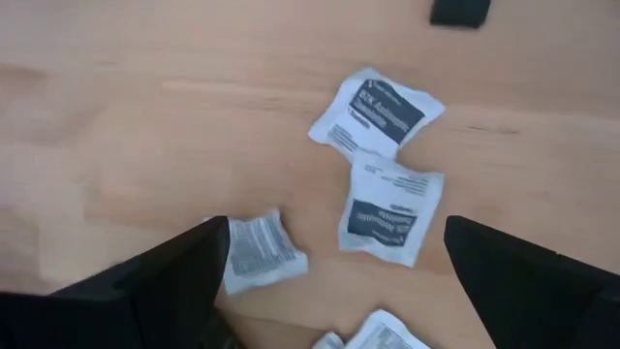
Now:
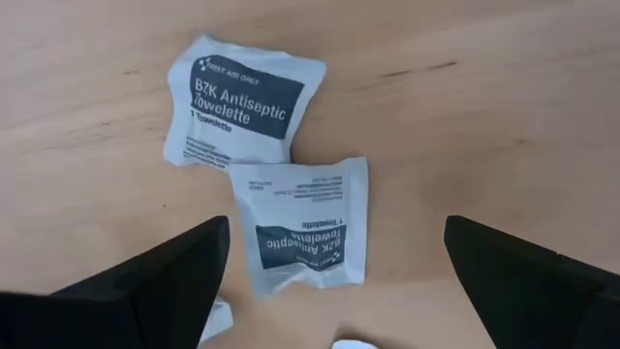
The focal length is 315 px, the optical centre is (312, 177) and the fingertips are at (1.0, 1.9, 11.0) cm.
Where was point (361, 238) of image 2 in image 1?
[422, 231]
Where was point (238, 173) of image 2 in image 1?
[361, 157]
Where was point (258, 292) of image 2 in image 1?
[336, 249]
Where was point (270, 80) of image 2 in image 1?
[406, 106]
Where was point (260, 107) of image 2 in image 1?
[395, 119]
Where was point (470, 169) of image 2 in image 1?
[510, 202]
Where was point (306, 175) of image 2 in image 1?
[405, 173]
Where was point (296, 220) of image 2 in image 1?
[387, 201]
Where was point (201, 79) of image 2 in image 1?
[366, 91]
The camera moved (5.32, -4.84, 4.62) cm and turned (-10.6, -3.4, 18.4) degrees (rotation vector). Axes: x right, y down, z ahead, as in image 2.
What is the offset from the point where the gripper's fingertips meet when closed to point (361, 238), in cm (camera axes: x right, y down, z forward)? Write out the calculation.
In image 1: (422, 231)
Lens distortion: small
Corrected for the turn = (422, 231) rotated by (10.6, 3.4, -18.4) degrees = (445, 133)
Disparity in y = 133 - 238 = -105 px
Pixels from centre = 133 - 177 = -44 px
Depth = (focal length × move down - pixels from centre × move ahead) / disparity = (315 × (-4.84) - (-44) × 4.62) / (-105) = (-1524.6 - (-203.28)) / (-105) = -1321.32 / (-105) = 12.6 cm
Right of the camera = (x - centre x) × depth / focal length = (361 - 312) × 12.6 / 315 = 2.0 cm
Down from the camera = (y - centre y) × depth / focal length = (238 - 177) × 12.6 / 315 = 2.4 cm
From the fingertips = (right, down, depth) - fingertips = (2.0, 2.4, 12.6) - (1.0, 1.9, 11.0) = (1.0, 0.5, 1.6) cm
Would closing now pinch that exact spot? maybe
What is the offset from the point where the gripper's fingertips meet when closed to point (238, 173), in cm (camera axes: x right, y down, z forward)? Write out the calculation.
In image 1: (361, 157)
Lens distortion: small
Corrected for the turn = (361, 157) rotated by (10.6, 3.4, -18.4) degrees = (363, 79)
Disparity in x = 363 - 238 = 125 px
Pixels from centre = 363 - 312 = 51 px
Depth = (focal length × move right - pixels from centre × move ahead) / disparity = (315 × 5.32 - 51 × 4.62) / 125 = (1675.8 - 235.62) / 125 = 1440.18 / 125 = 11.5 cm
Right of the camera = (x - centre x) × depth / focal length = (238 - 312) × 11.5 / 315 = -2.7 cm
Down from the camera = (y - centre y) × depth / focal length = (173 - 177) × 11.5 / 315 = -0.1 cm
From the fingertips = (right, down, depth) - fingertips = (-2.7, -0.1, 11.5) - (1.0, 1.9, 11.0) = (-3.7, -2.0, 0.5) cm
Would closing now pinch that exact spot? maybe
